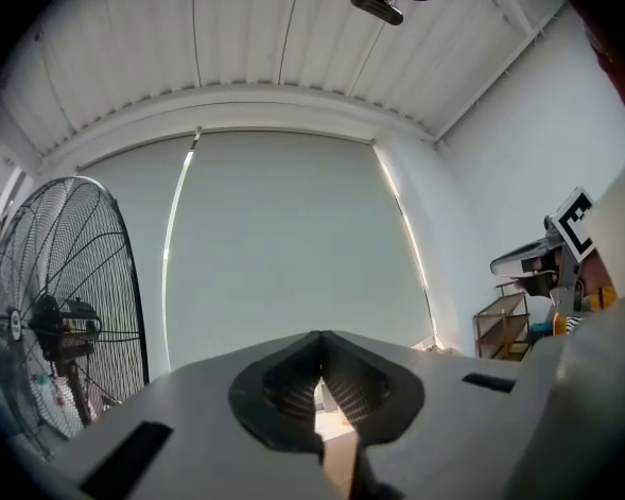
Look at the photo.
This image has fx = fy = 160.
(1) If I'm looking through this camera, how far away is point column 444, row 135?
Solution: The depth of point column 444, row 135 is 58.5in.
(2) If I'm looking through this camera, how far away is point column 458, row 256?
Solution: The depth of point column 458, row 256 is 41.0in.
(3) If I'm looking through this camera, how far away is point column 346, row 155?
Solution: The depth of point column 346, row 155 is 52.0in.
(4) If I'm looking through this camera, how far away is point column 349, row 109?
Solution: The depth of point column 349, row 109 is 48.5in.
